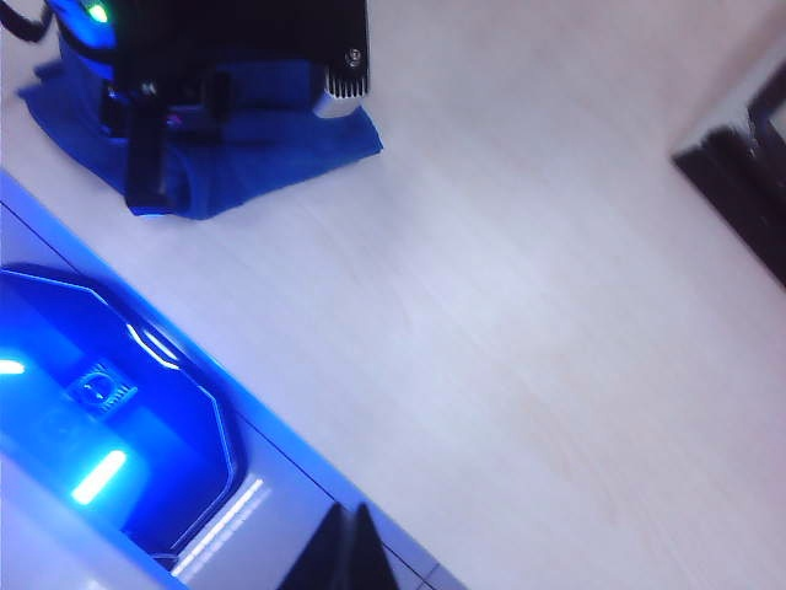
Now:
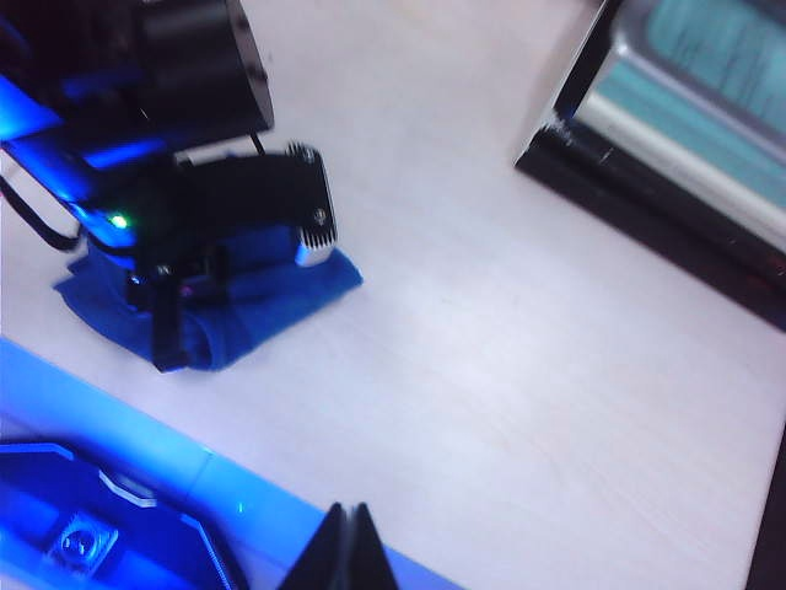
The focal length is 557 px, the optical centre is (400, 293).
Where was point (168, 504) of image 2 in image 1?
[188, 372]
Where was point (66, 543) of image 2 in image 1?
[85, 385]
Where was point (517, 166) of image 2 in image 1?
[674, 159]
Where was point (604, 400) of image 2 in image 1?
[684, 449]
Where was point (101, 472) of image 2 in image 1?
[129, 325]
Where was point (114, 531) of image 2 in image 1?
[134, 386]
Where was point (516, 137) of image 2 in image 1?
[682, 122]
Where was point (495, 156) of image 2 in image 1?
[650, 138]
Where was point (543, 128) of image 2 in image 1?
[725, 126]
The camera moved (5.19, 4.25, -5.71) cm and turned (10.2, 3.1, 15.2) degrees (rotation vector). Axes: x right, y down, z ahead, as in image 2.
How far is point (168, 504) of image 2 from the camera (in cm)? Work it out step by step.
In image 1: (188, 372)
Lens distortion: small
With the camera's turn undone = (188, 372) rotated by (-10.2, -3.1, -15.2) degrees = (185, 541)
Shift in y = 541 - 504 = 37 px
Pixels from centre = 541 - 293 = 248 px
Depth = (focal length * move down - pixels from centre * move ahead) / shift = (557 * 4.25 - 248 * (-5.71)) / 37 = (2367.25 - (-1416.08)) / 37 = 3783.33 / 37 = 102.3 cm
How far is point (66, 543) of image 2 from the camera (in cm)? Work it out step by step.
In image 1: (85, 385)
Lens distortion: small
With the camera's turn undone = (85, 385) rotated by (-10.2, -3.1, -15.2) degrees = (76, 588)
Shift in y = 588 - 543 = 45 px
Pixels from centre = 588 - 293 = 295 px
Depth = (focal length * move down - pixels from centre * move ahead) / shift = (557 * 4.25 - 295 * (-5.71)) / 45 = (2367.25 - (-1684.45)) / 45 = 4051.7 / 45 = 90.0 cm
